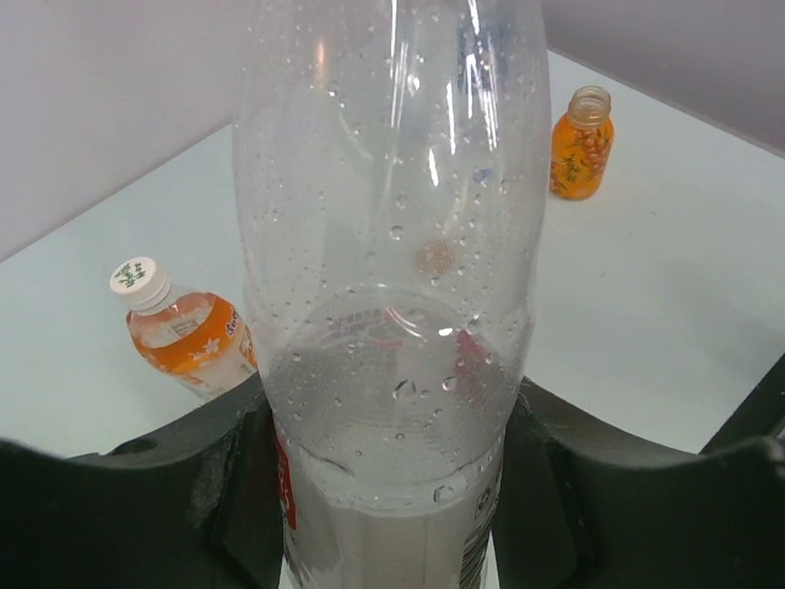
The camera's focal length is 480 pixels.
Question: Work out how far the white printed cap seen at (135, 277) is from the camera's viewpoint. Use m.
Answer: 0.282 m.

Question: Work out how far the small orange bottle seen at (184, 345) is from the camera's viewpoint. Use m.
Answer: 0.310 m.

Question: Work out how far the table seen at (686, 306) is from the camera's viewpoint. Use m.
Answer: 0.466 m.

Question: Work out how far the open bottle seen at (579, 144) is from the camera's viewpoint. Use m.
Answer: 0.491 m.

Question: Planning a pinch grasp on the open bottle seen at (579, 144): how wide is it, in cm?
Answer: 5.8 cm.

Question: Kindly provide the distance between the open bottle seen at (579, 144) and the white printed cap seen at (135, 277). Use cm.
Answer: 42.7 cm.

